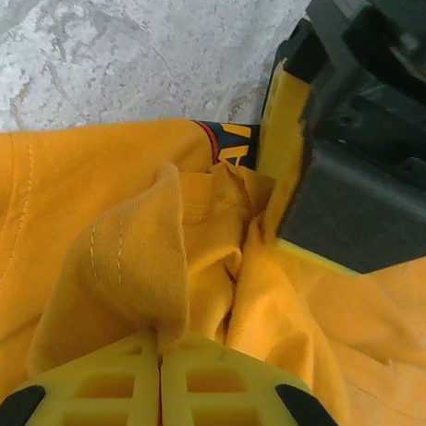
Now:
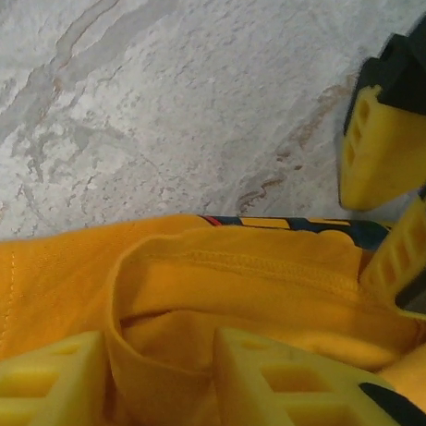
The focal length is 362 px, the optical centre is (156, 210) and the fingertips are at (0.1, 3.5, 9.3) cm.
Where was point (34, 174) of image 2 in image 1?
[57, 52]
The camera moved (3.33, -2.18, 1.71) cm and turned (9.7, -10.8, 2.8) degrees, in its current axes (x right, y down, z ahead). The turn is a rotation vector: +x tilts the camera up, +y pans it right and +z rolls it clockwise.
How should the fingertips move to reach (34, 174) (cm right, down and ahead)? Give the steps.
In image 1: (57, 52)
Lens distortion: small
Without the rotation = (57, 52) rotated by (-9.7, 10.8, -2.8) degrees = (126, 127)
Disparity in x = 126 - 34 = 92 px
Pixels from centre = 126 - 156 = -30 px
Depth = (focal length * move right - pixels from centre * move ahead) / disparity = (362 * 3.33 - (-30) * 1.71) / 92 = (1205.46 - (-51.3)) / 92 = 1256.76 / 92 = 13.7 cm
Right of the camera = (x - centre x) * depth / focal length = (34 - 156) * 13.7 / 362 = -4.6 cm
Down from the camera = (y - centre y) * depth / focal length = (174 - 210) * 13.7 / 362 = -1.4 cm
Offset = (right, down, depth) - fingertips = (-4.6, -1.4, 13.7) - (0.1, 3.5, 9.3) = (-4.7, -4.9, 4.4) cm
Between the fingers? no
